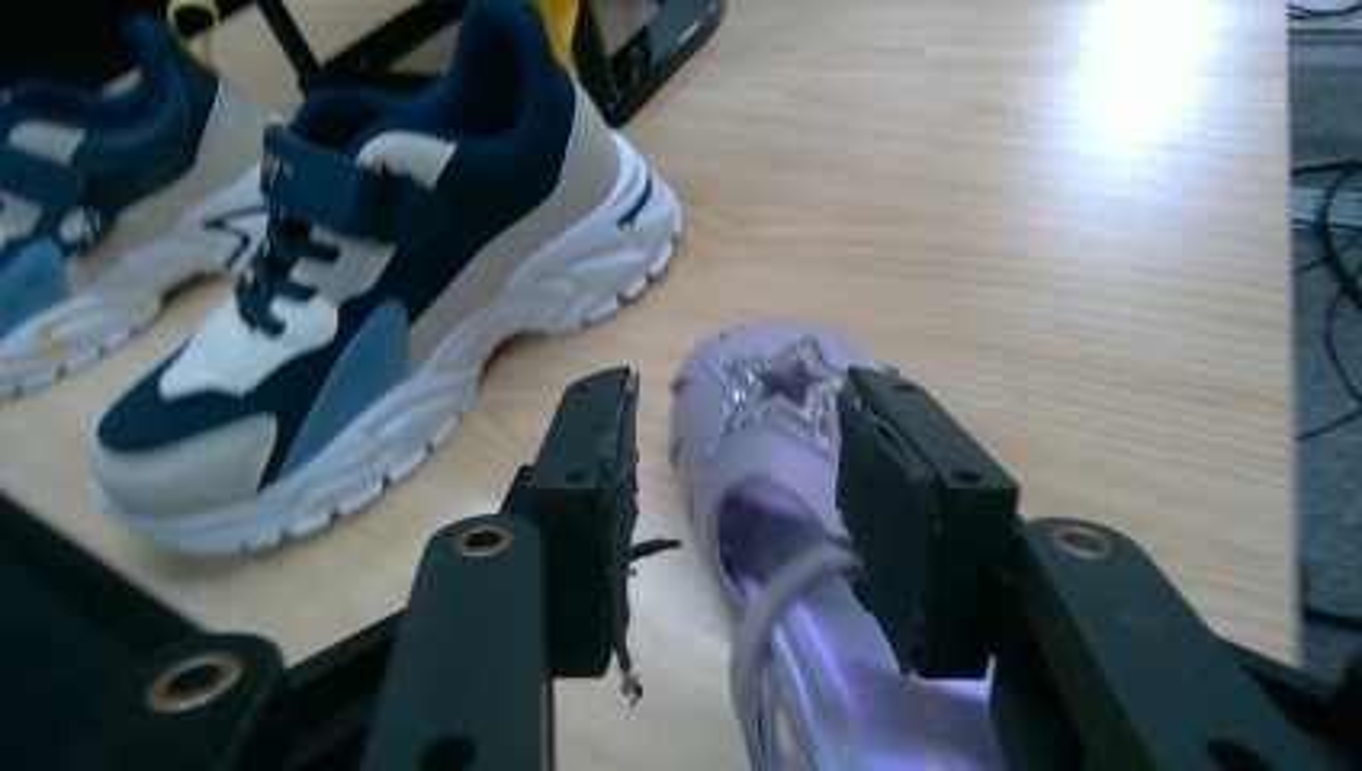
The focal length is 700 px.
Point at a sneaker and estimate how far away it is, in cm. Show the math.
Position in the image: (473, 216)
Edge pixels: (98, 491), (590, 103)
Size in pixels = sqrt((590 - 98)**2 + (491 - 103)**2) = 627 px
Actual size ~ 19.6 cm
Distance from the camera = focal length * actual size / size in pixels = 700 * 19.6 / 627 = 21.9 cm
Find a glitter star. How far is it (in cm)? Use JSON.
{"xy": [782, 380], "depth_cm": 18.0}
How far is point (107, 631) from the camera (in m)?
0.223
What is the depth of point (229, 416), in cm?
20.7
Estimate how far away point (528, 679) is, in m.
0.053
